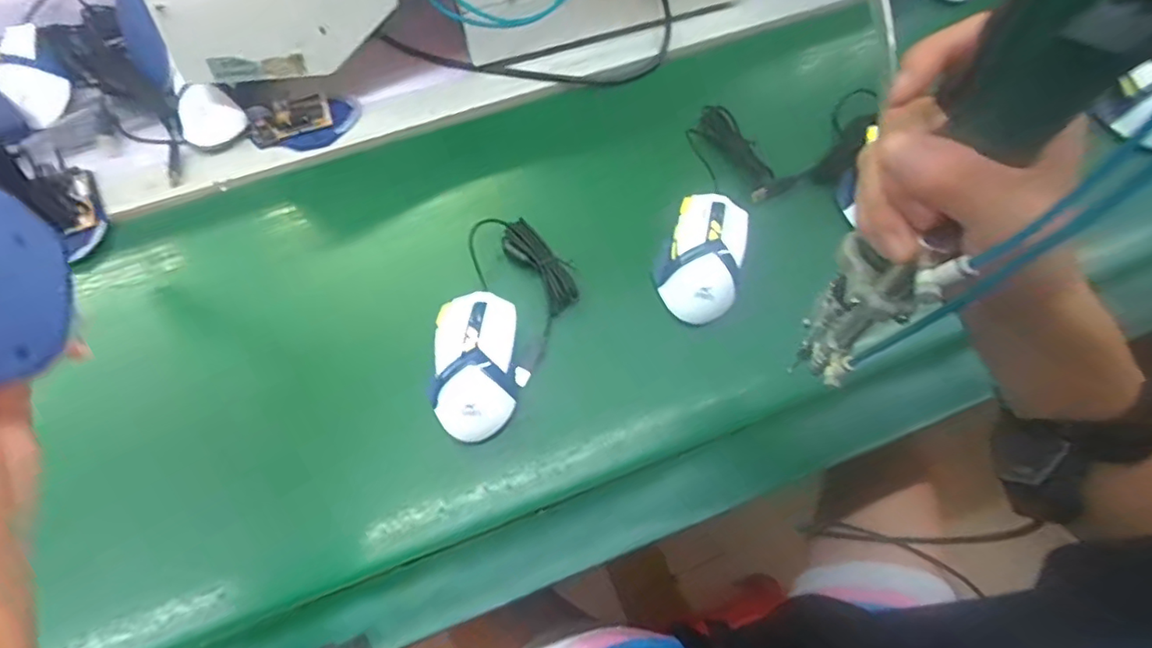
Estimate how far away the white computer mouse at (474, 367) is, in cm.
46.4
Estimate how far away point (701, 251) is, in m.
0.479
